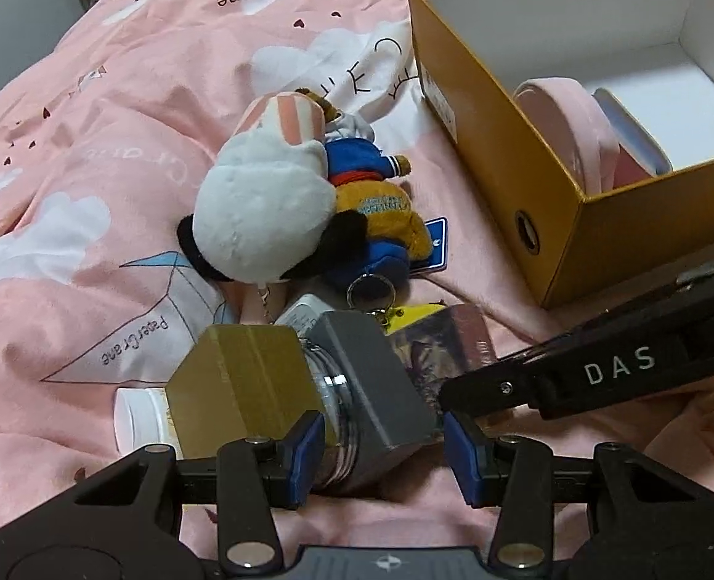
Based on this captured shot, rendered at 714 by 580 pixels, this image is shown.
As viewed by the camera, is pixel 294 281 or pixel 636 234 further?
pixel 294 281

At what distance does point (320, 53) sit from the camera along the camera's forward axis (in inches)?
15.08

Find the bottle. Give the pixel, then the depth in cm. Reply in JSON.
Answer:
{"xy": [361, 387], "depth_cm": 18.4}

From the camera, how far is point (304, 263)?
258 millimetres

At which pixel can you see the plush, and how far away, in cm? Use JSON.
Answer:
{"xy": [262, 209], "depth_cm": 23.7}

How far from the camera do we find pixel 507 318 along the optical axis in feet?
0.897

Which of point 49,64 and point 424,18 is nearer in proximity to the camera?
point 424,18

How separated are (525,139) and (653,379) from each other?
14.4cm

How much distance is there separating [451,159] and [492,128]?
9.4cm

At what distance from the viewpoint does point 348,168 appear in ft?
0.972

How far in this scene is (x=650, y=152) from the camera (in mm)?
195

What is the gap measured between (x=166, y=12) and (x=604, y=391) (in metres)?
0.714

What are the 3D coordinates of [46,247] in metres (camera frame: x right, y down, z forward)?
(-0.182, -0.027, 0.224)

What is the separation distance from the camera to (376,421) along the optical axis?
177 mm

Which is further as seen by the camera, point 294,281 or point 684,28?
point 684,28

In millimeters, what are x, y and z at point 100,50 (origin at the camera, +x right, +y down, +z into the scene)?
(-375, -348, 523)

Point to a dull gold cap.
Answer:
[238, 387]

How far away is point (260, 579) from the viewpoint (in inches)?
2.09

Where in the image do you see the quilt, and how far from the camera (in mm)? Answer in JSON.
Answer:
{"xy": [77, 159], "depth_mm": 285}

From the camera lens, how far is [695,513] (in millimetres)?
55

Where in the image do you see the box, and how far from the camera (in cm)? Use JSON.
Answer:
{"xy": [583, 245], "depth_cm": 20.8}

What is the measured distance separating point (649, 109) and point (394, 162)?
0.243 metres
